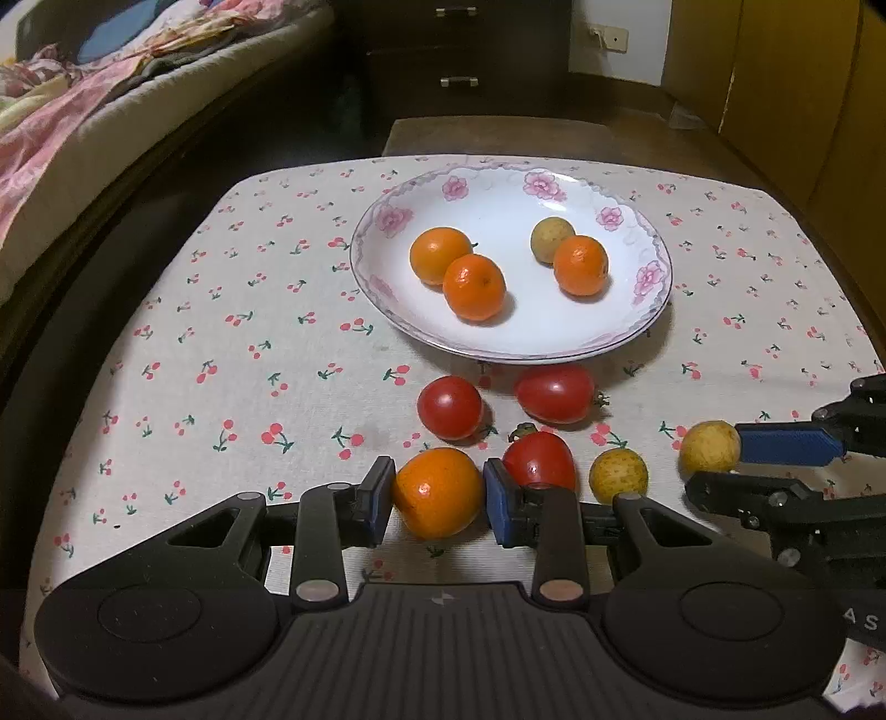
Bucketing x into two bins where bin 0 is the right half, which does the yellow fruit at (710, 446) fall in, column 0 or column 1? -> column 0
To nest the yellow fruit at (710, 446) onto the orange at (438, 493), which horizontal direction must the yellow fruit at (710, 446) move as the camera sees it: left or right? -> left
